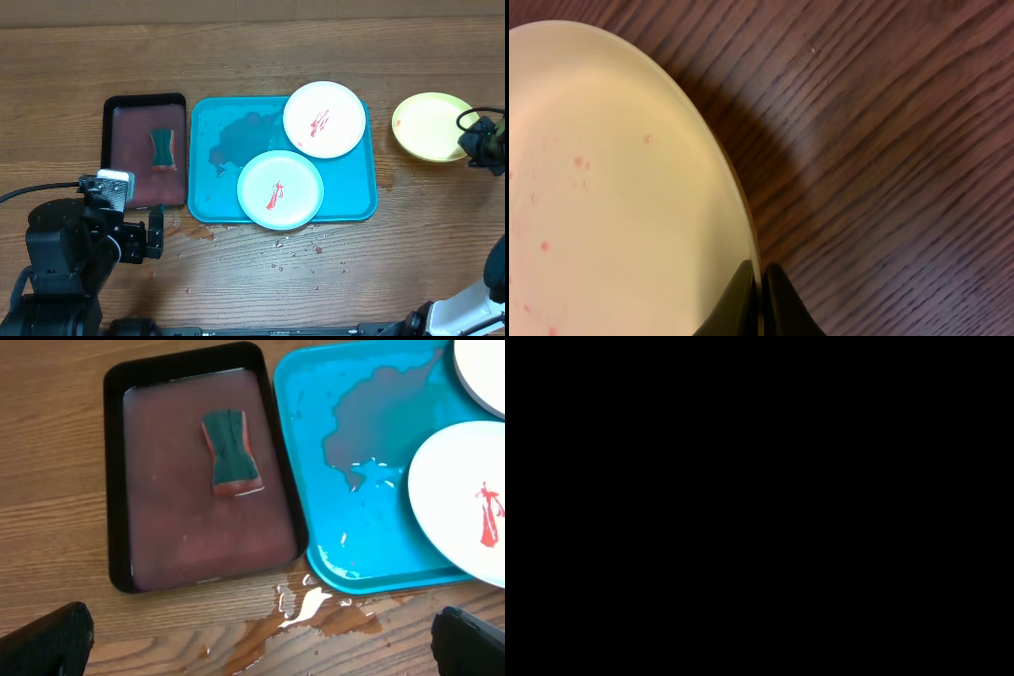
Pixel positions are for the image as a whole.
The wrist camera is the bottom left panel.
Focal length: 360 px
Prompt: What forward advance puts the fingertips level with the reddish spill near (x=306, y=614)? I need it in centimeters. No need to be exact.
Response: 18 cm

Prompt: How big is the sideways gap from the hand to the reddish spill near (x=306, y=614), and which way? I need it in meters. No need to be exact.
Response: right by 0.04 m

